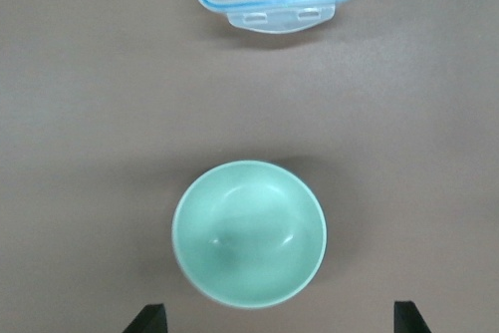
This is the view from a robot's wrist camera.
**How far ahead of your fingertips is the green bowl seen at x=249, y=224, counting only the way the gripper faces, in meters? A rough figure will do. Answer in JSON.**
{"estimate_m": 0.21}

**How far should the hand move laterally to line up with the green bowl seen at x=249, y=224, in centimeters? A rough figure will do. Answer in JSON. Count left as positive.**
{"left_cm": 4}

